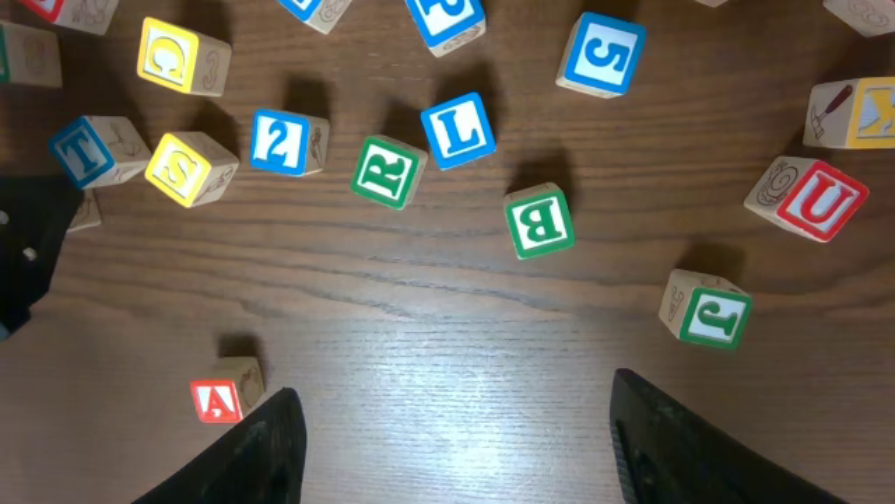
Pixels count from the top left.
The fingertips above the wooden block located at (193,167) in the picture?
no
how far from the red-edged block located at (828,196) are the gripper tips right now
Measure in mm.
222 mm
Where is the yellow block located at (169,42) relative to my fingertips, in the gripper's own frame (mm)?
137 mm to the left, 72 mm up, 174 mm forward
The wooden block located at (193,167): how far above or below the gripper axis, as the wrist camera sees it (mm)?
11 mm up
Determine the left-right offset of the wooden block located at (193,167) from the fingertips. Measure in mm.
134 mm to the left
